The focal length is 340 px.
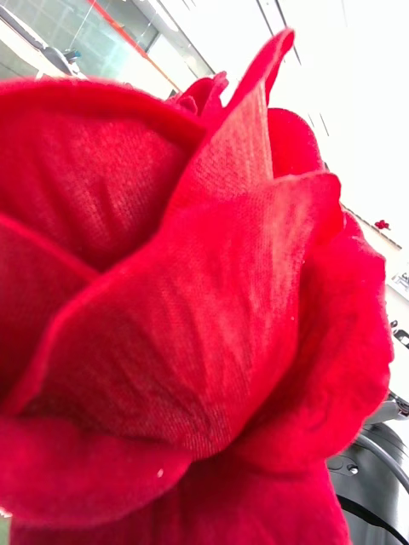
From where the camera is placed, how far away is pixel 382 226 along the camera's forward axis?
5014 millimetres

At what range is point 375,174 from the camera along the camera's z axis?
5.206m
